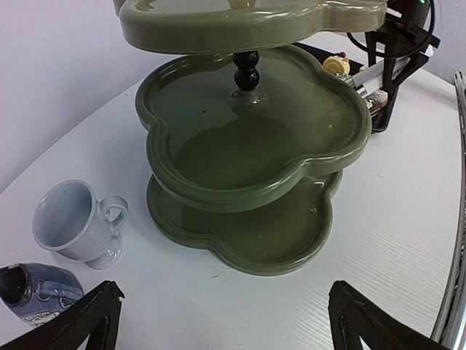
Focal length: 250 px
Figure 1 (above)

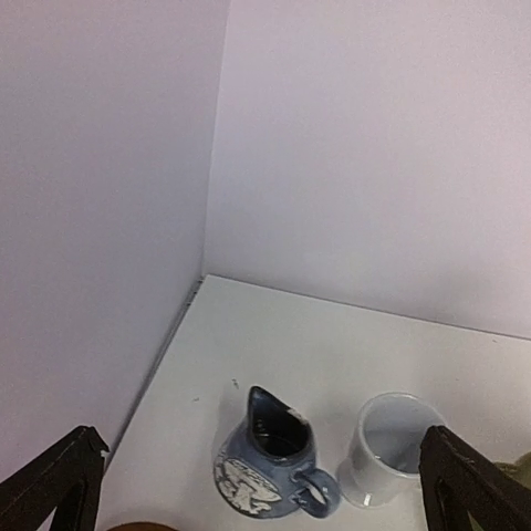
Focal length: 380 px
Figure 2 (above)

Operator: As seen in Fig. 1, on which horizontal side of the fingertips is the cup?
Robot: left
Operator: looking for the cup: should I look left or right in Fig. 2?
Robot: right
